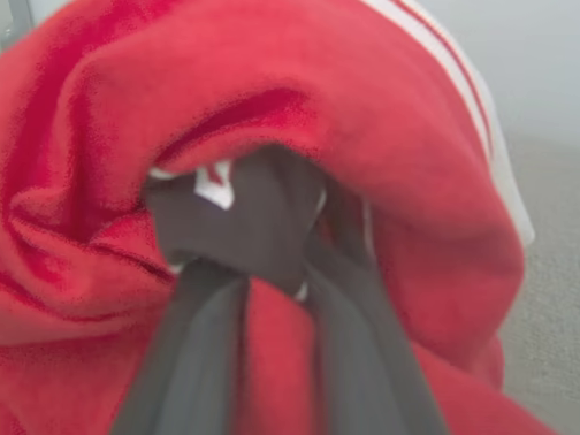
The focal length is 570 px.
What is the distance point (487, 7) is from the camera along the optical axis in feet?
1.603

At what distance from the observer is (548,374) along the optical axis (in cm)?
26.3

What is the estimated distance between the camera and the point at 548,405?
9.95 inches

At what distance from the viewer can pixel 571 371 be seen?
265mm

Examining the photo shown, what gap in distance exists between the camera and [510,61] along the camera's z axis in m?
0.514

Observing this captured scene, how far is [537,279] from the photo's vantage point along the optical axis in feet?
0.990

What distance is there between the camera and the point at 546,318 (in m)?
0.285

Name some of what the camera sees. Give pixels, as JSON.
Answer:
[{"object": "garment", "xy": [84, 119]}]

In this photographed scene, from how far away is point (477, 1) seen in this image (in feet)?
1.603
